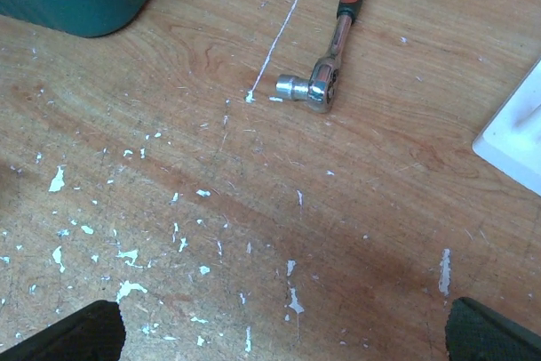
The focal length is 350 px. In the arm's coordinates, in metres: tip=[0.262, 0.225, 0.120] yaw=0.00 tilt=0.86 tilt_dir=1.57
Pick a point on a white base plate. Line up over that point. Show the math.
White base plate: pixel (539, 166)
Spot straight below the gripper: (288, 327)
Gap right in the image ~ 0.153 m
Gap up in the image ~ 0.090 m
Image right, in the arm's axes = (cos(yaw), sin(yaw)) = (cos(0.00), sin(0.00)) = (1.000, 0.000)
Image up, in the arm's axes = (-sin(yaw), cos(yaw)) = (0.000, 1.000)
Move = gap right * image right + gap up * image up = 0.153 * (1.000, 0.000) + 0.090 * (0.000, 1.000) = (0.153, 0.090) m
Target = tip + move = (0.262, 0.225) + (0.153, 0.090) = (0.415, 0.315) m
Distance to move = sqrt(0.153**2 + 0.090**2) = 0.178 m
Lined up already (within 0.02 m)? 0.178 >= 0.02, so no
